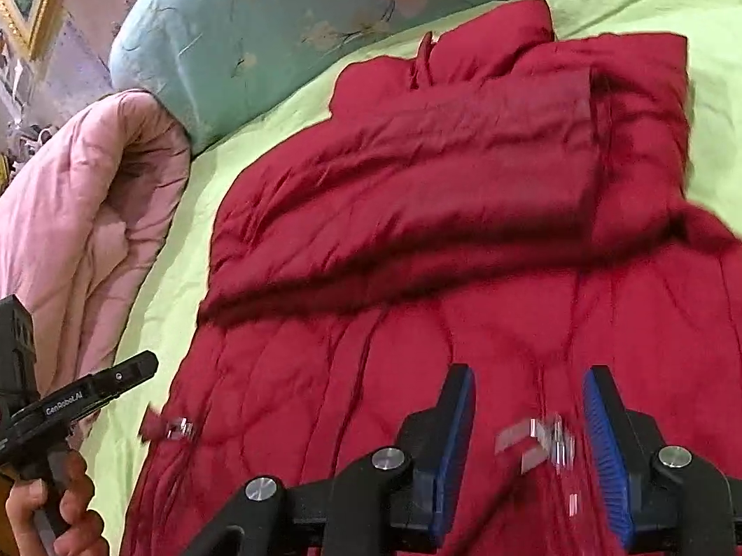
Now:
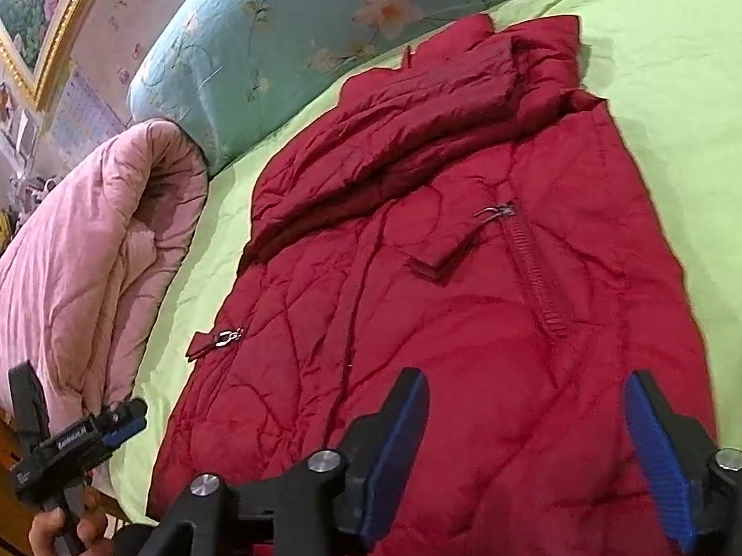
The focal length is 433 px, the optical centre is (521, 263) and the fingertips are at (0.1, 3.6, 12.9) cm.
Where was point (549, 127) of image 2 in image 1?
[642, 261]
